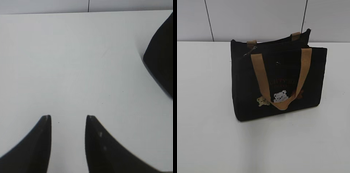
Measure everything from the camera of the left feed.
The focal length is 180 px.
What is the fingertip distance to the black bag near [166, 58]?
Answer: About 16.3 in from the black bag near [166, 58].
